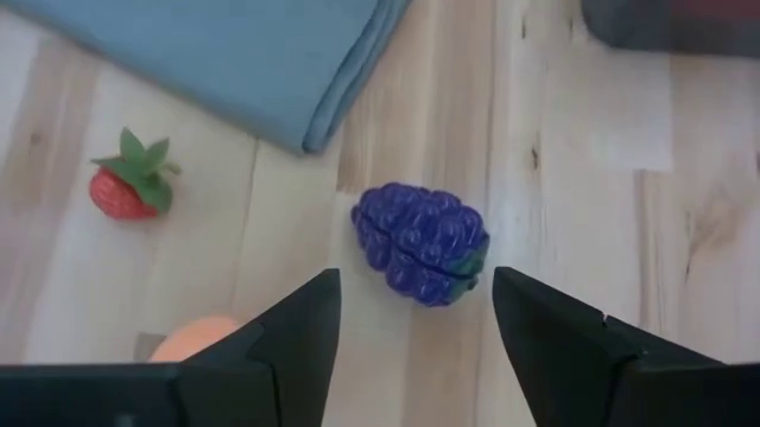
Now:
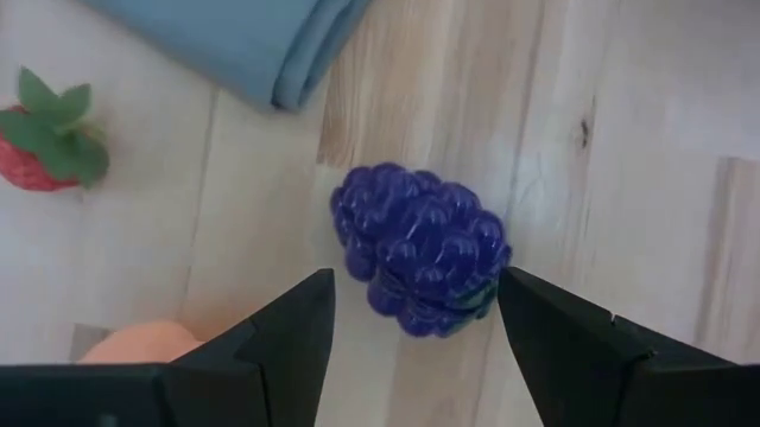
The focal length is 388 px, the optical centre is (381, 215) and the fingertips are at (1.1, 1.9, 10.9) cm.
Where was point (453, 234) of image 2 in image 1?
[445, 220]
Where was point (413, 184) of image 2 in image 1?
[413, 192]
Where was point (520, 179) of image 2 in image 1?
[491, 197]
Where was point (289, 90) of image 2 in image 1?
[315, 137]
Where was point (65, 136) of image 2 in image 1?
[149, 177]
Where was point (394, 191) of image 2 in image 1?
[401, 196]
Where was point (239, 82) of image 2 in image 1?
[277, 133]
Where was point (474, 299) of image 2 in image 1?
[465, 266]
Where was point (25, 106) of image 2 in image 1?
[123, 156]
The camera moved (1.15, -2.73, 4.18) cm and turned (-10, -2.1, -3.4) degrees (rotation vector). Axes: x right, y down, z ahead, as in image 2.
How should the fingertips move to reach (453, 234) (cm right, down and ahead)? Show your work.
Same point in image 1: (445, 220)
Lens distortion: small
Corrected for the turn = (445, 220) rotated by (10, 2.1, 3.4) degrees = (462, 156)
Disparity in y = 156 - 234 = -78 px
Pixels from centre = 156 - 215 = -59 px
Depth = (focal length × move down - pixels from centre × move ahead) / disparity = (388 × (-2.73) - (-59) × 4.18) / (-78) = (-1059.24 - (-246.62)) / (-78) = -812.62 / (-78) = 10.4 cm
Right of the camera = (x - centre x) × depth / focal length = (453 - 381) × 10.4 / 388 = 1.9 cm
Down from the camera = (y - centre y) × depth / focal length = (234 - 215) × 10.4 / 388 = 0.5 cm
From the fingertips = (right, down, depth) - fingertips = (1.9, 0.5, 10.4) - (1.1, 1.9, 10.9) = (0.8, -1.4, -0.5) cm
Between the fingers? maybe
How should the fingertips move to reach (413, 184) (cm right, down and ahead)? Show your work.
Same point in image 1: (413, 192)
Lens distortion: small
Corrected for the turn = (413, 192) rotated by (10, 2.1, 3.4) degrees = (432, 125)
Disparity in y = 125 - 184 = -59 px
Pixels from centre = 125 - 215 = -90 px
Depth = (focal length × move down - pixels from centre × move ahead) / disparity = (388 × (-2.73) - (-90) × 4.18) / (-59) = (-1059.24 - (-376.2)) / (-59) = -683.04 / (-59) = 11.6 cm
Right of the camera = (x - centre x) × depth / focal length = (413 - 381) × 11.6 / 388 = 1.0 cm
Down from the camera = (y - centre y) × depth / focal length = (184 - 215) × 11.6 / 388 = -0.9 cm
From the fingertips = (right, down, depth) - fingertips = (1.0, -0.9, 11.6) - (1.1, 1.9, 10.9) = (-0.1, -2.8, 0.7) cm
Between the fingers? no
